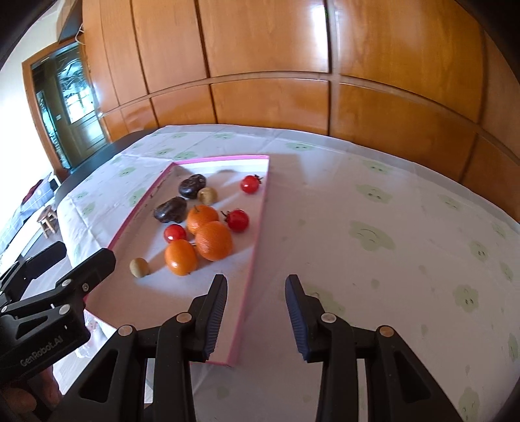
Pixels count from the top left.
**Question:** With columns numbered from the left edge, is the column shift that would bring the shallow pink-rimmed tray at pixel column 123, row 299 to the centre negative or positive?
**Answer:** positive

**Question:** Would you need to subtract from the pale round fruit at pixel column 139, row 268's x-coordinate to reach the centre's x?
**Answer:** no

